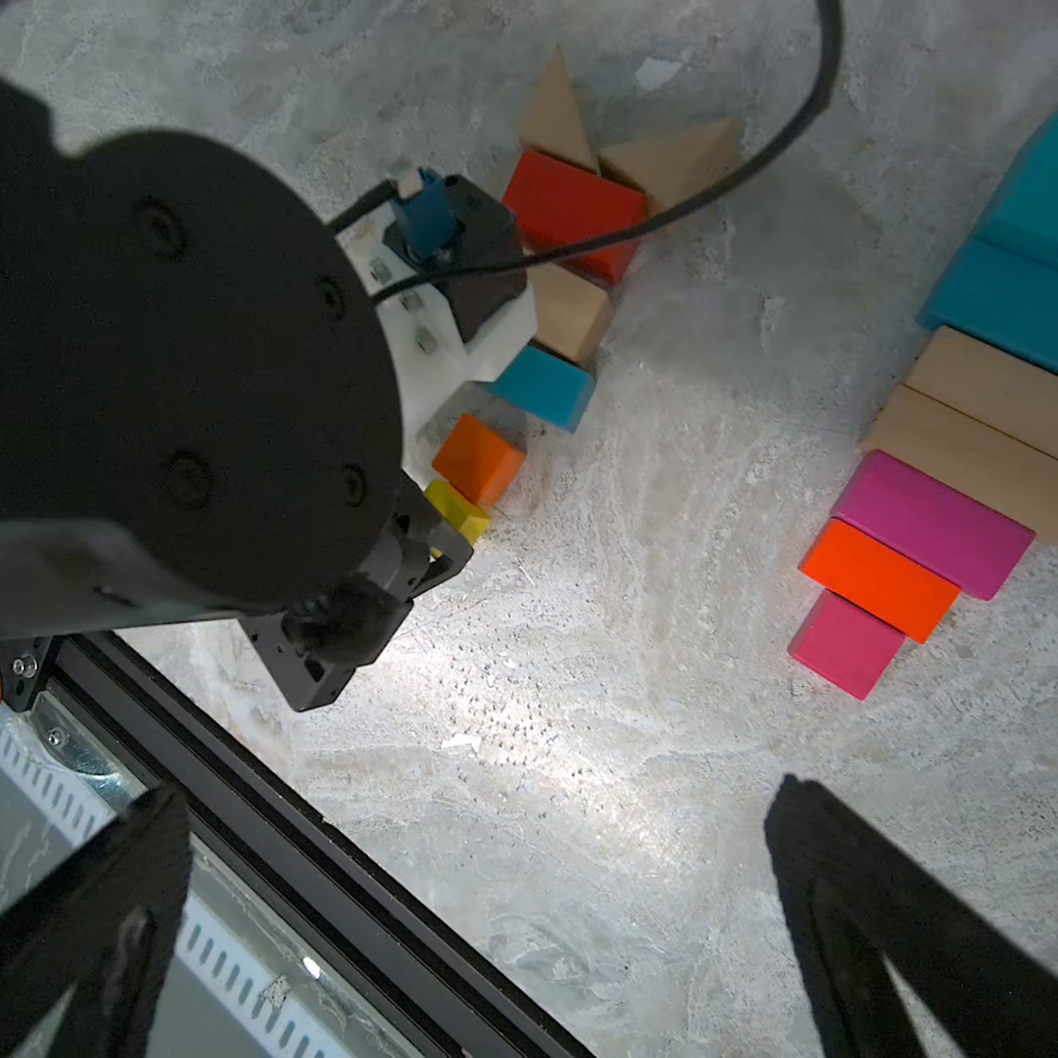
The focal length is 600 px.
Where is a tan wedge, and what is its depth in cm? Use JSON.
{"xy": [555, 115], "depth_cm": 27.6}
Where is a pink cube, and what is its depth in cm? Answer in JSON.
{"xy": [845, 640], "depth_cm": 24.2}
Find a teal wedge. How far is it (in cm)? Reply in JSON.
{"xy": [1055, 203], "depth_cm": 21.2}
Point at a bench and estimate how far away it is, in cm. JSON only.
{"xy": [661, 733], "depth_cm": 27.4}
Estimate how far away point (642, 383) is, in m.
0.281
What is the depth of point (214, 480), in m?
0.086
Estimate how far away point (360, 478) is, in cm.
11.4
